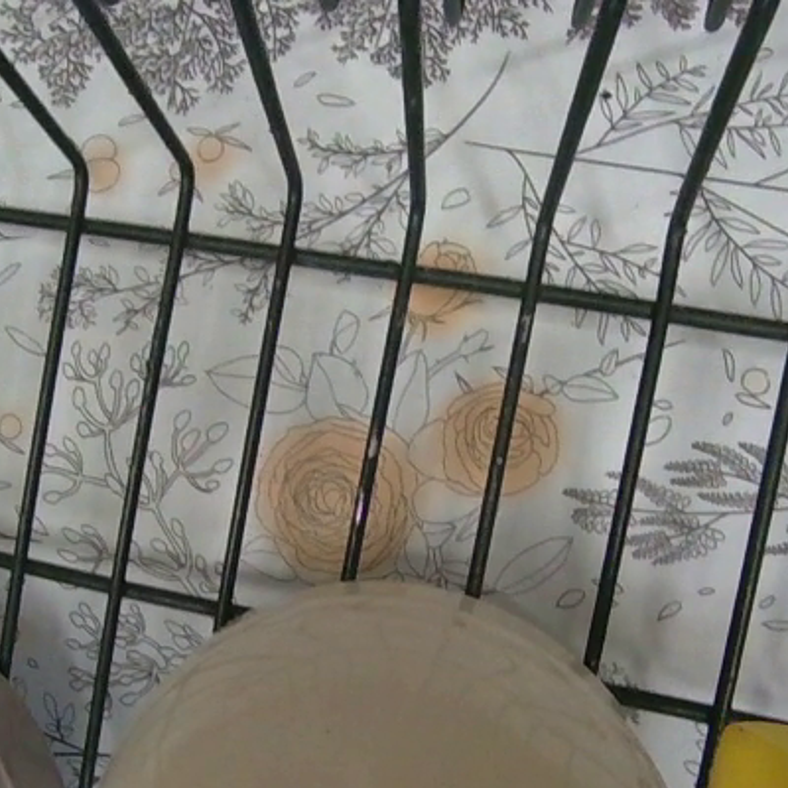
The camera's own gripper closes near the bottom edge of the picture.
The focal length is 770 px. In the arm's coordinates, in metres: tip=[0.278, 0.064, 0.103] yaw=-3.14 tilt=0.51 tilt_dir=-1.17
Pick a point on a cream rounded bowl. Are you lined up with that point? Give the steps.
Cream rounded bowl: pixel (375, 771)
Where the gripper would land: (343, 743)
Gap right in the picture ≈ 0.004 m
Gap up in the picture ≈ -0.003 m
Picture right, in the arm's axes = (cos(yaw), sin(yaw)) = (cos(-3.14), sin(-3.14)) = (-1.000, -0.002)
Picture up, in the arm's axes = (-sin(yaw), cos(yaw)) = (0.002, -1.000)
Move = gap right · picture right + gap up · picture up = 0.004 · (-1.000, -0.002) + (-0.003) · (0.002, -1.000) = (-0.004, 0.003) m
Goal = tip + move = (0.278, 0.064) + (-0.004, 0.003) = (0.274, 0.067) m
Length of the move = √((-0.004)² + 0.003²) = 0.005 m
Lined up (within 0.02 m)? 0.005 < 0.02, so yes
